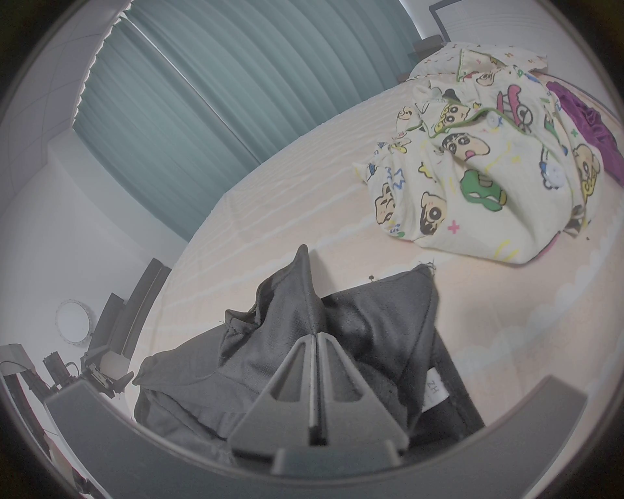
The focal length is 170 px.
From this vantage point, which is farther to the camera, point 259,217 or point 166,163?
point 166,163

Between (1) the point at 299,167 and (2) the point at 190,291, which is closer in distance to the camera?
(2) the point at 190,291

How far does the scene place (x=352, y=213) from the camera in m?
0.202

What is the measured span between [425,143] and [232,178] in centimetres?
171.4

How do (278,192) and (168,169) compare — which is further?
(168,169)

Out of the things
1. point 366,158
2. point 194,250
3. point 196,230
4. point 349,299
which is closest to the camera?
point 349,299

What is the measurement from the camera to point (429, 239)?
0.113m

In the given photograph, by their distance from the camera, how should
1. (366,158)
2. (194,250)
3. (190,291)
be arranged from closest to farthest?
(366,158)
(190,291)
(194,250)

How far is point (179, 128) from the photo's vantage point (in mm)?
1073

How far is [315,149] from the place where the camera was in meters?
0.494

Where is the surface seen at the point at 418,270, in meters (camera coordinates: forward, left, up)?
(0.106, -0.076, -0.015)

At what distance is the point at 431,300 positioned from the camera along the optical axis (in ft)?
0.319

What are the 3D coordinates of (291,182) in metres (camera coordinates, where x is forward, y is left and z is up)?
(0.400, 0.050, 0.167)

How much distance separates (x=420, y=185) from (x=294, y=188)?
0.932 ft

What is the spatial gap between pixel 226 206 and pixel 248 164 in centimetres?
84.7

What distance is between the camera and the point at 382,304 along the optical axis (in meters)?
0.108

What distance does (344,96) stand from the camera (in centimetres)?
97.8

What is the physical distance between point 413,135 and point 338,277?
0.195 m

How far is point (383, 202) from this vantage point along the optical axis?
0.146 m

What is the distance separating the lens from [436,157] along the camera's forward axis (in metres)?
0.127

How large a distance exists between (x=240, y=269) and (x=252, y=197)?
1.160 ft

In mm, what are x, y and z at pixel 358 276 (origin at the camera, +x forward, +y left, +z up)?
(146, -42, -24)

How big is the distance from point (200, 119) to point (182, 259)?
1.242 meters
